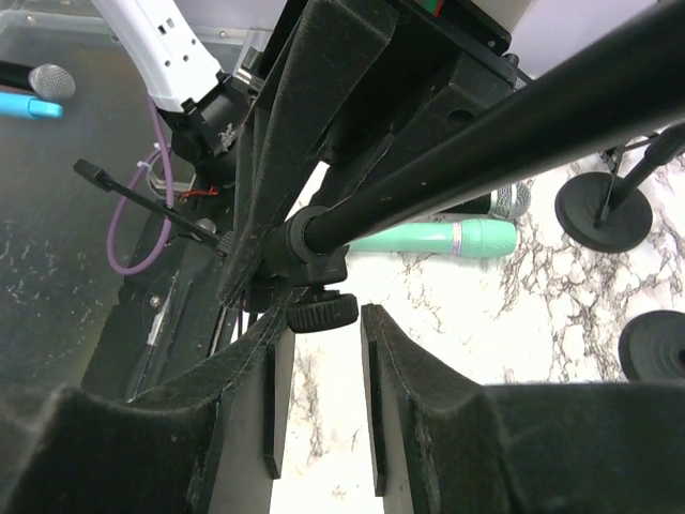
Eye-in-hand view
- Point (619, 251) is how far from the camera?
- Its depth is about 48.7cm.
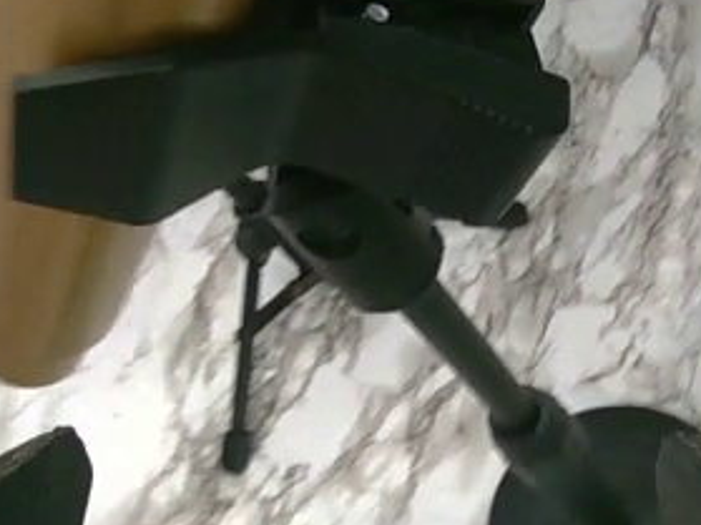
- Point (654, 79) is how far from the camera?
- Its depth is about 49.3cm.
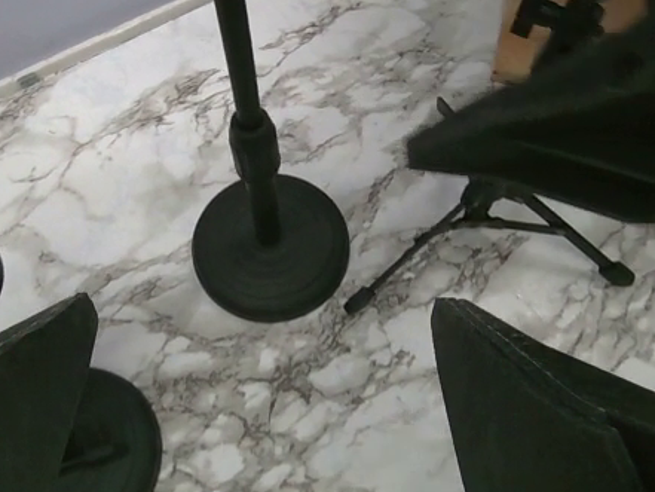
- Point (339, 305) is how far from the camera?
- Its depth is about 39.7cm.
